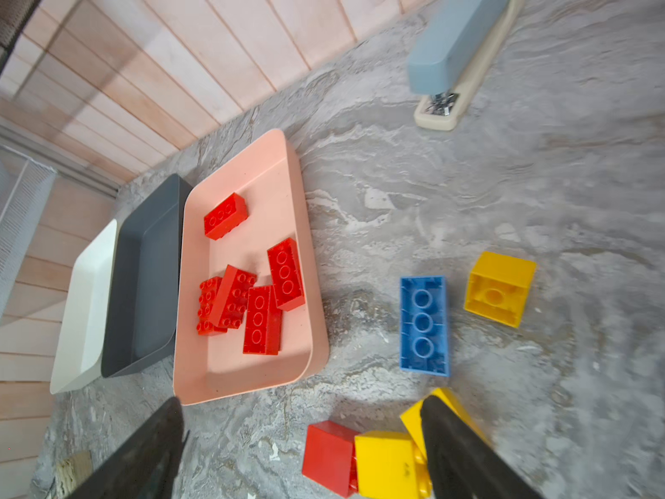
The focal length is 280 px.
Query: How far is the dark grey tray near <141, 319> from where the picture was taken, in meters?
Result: 0.469 m
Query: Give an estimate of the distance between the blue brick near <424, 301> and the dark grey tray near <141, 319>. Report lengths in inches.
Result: 17.4 in
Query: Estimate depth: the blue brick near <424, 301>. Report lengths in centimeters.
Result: 21.5 cm
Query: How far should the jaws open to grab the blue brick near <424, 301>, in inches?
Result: 1.3 in
